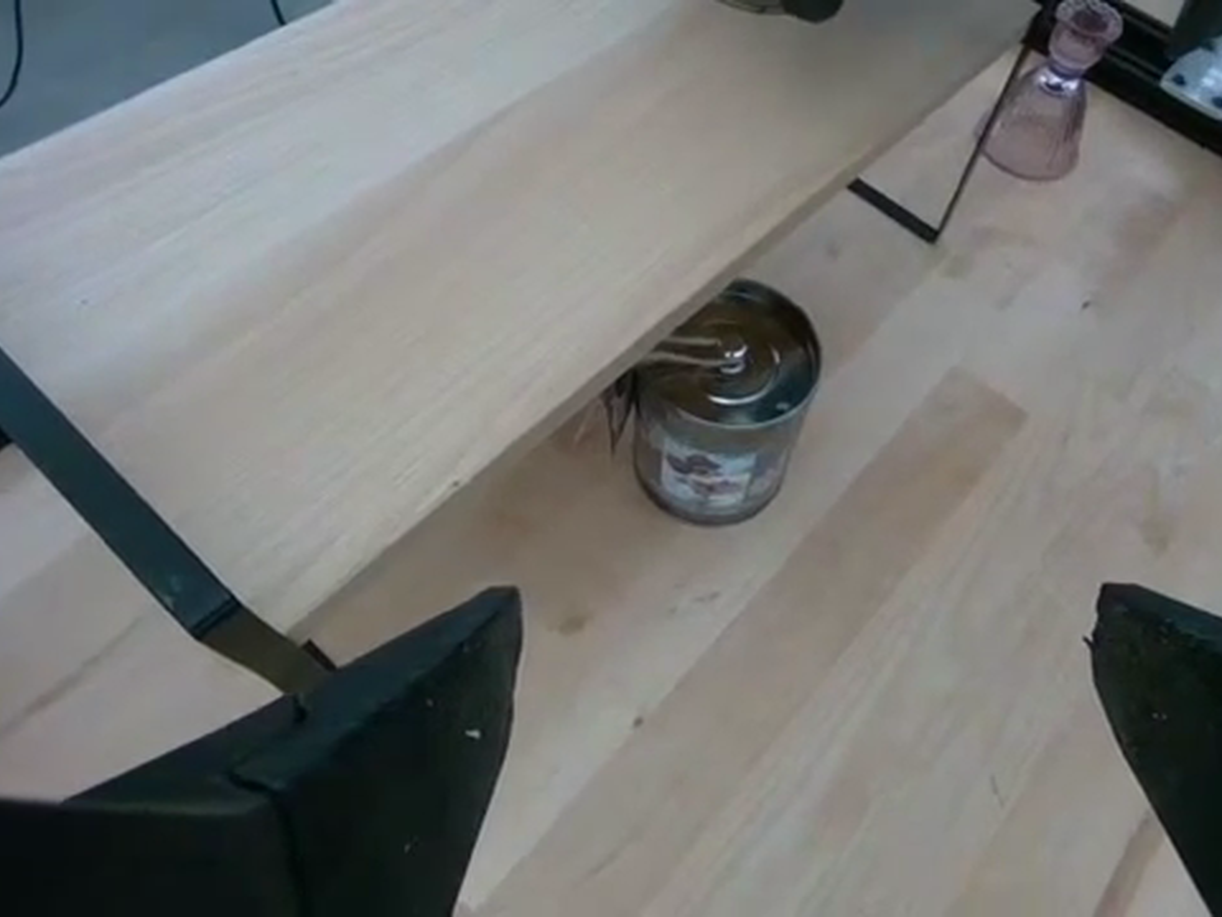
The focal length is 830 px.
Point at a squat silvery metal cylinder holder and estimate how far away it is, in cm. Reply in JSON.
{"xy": [729, 378], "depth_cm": 33.0}
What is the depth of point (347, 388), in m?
0.24
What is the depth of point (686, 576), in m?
0.38
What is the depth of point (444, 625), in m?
0.09
